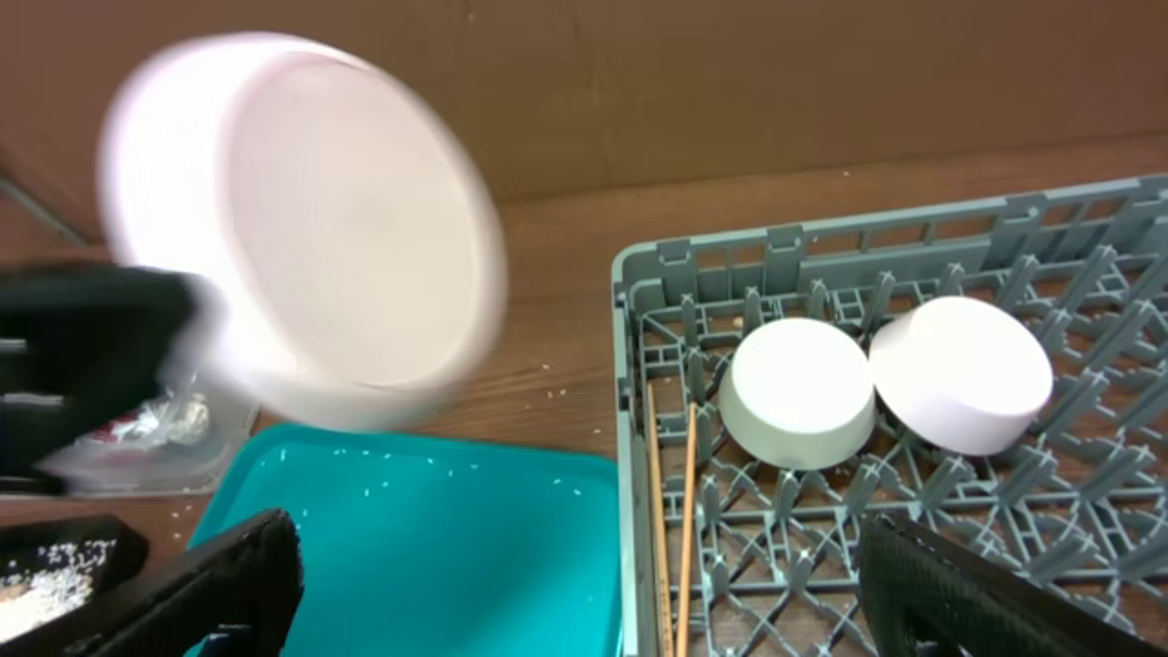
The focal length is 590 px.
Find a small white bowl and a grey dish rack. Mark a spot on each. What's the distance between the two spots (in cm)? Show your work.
Small white bowl: pixel (796, 398), depth ≈ 42.2 cm
Grey dish rack: pixel (1052, 508), depth ≈ 42.3 cm
Offset in the image plane ≈ 20.3 cm
Depth offset = 42.3 - 42.2 = 0.1 cm
Distance = √(offset in the image plane² + depth offset²) = √(20.3² + 0.1²) = 20.3 cm
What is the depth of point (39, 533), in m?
0.597
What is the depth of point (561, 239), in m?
0.698
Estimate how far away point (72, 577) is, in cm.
56.3
